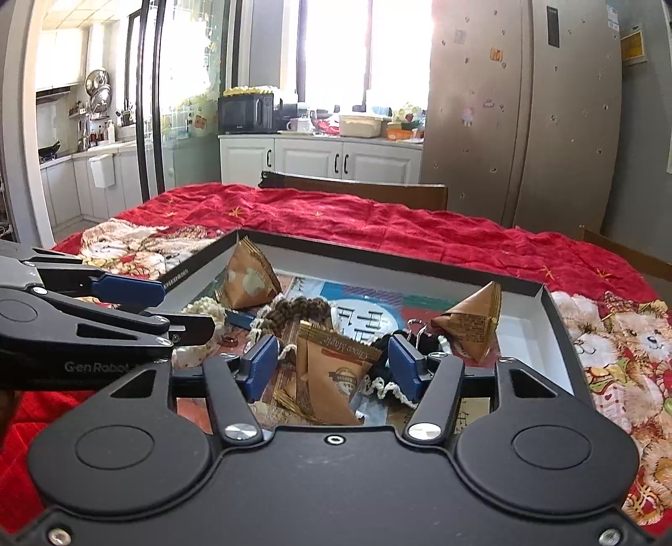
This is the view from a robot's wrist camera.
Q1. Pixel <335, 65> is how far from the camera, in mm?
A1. about 1936 mm

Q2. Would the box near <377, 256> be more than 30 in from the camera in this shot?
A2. no

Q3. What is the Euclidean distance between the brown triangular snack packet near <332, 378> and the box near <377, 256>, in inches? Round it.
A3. about 6 in

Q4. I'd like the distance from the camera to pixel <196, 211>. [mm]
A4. about 473 mm

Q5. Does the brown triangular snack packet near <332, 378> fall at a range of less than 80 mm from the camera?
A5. no

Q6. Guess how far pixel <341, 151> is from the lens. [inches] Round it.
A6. about 67 in

